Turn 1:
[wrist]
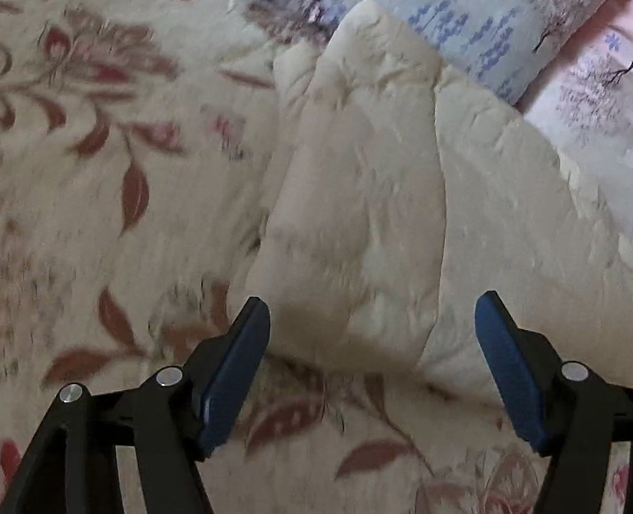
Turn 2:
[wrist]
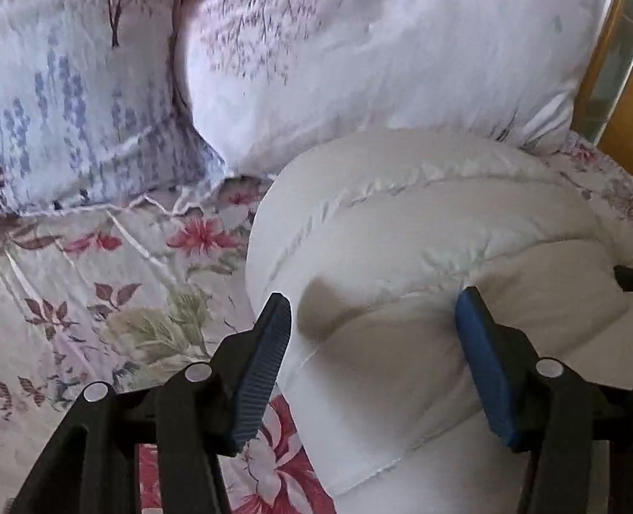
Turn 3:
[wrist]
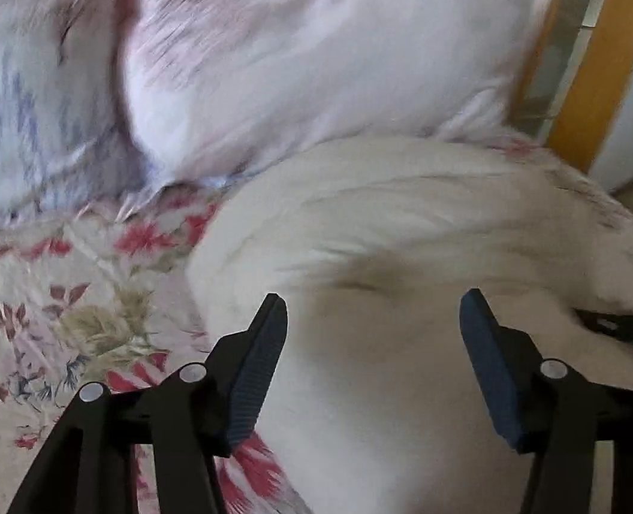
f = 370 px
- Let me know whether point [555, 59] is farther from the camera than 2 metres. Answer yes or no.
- No.
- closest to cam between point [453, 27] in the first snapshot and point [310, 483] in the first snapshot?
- Point [310, 483] in the first snapshot.
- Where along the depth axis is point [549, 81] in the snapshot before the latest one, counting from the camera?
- Roughly 0.318 metres.
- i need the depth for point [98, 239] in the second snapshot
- Roughly 0.255 metres.
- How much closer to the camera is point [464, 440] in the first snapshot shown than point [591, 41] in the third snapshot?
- 0.908 metres.
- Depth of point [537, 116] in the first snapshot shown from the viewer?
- Roughly 0.352 metres.
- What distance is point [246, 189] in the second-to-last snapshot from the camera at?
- Roughly 0.323 metres.
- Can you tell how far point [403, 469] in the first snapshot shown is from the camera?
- Roughly 0.155 metres.
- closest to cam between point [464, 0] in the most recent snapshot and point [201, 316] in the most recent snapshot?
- Point [201, 316] in the most recent snapshot.
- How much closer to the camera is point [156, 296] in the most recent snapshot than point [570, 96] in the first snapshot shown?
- 0.078 metres.
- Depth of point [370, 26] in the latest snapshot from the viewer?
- Roughly 0.299 metres.
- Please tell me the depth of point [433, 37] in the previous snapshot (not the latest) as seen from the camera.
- Roughly 0.265 metres.
